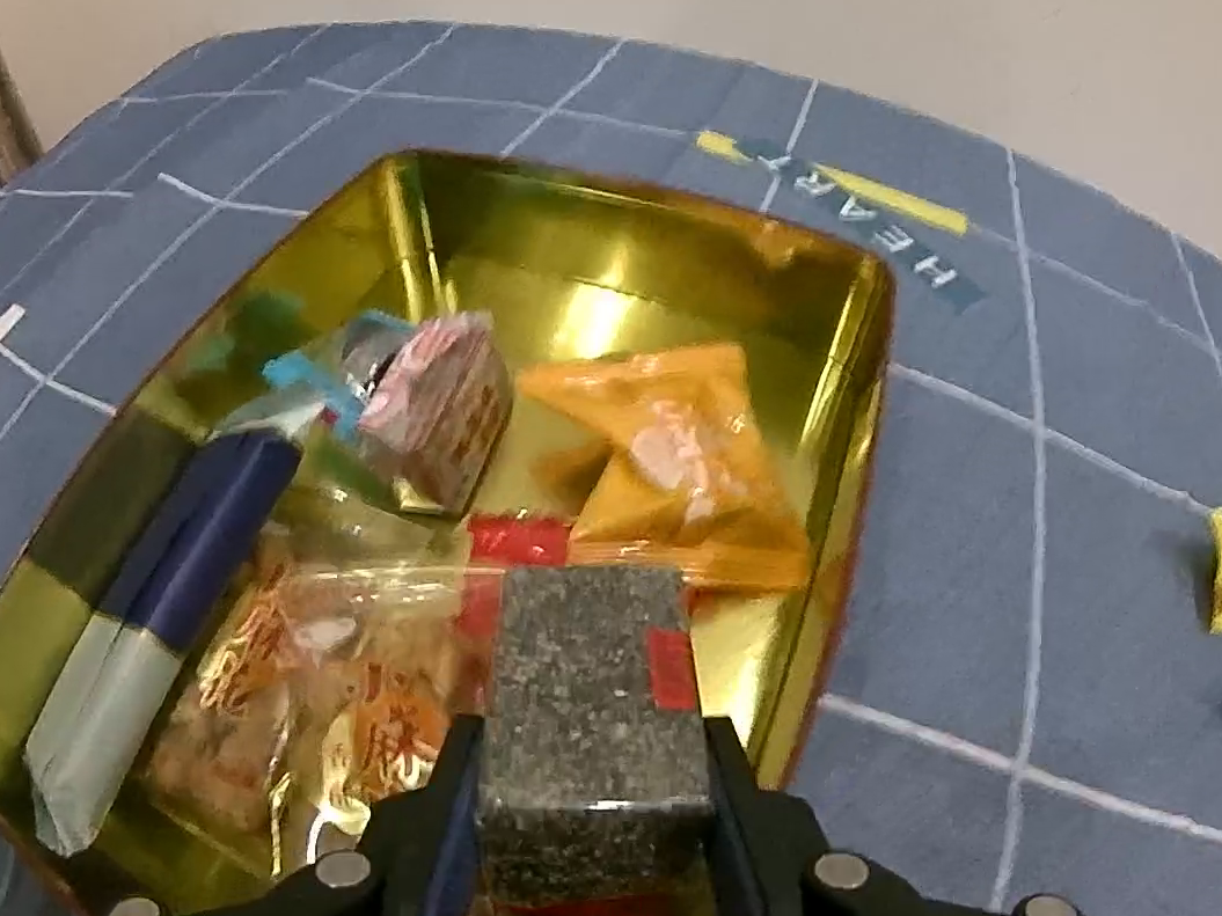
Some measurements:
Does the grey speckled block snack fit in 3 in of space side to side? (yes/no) Yes
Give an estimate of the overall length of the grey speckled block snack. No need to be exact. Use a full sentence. The longest side of the grey speckled block snack is approximately 2 in.
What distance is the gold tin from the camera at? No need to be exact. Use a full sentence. The distance between the lens and the gold tin is 8 in.
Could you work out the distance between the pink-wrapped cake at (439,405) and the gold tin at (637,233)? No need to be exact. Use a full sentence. The Euclidean distance from the pink-wrapped cake to the gold tin measures 4 in.
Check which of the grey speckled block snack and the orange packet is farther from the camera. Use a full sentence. From the camera's viewpoint, the farther of the grey speckled block snack and the orange packet is the orange packet.
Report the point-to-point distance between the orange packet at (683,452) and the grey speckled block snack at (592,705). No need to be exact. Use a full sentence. A straight line from the orange packet to the grey speckled block snack would be 3 in long.
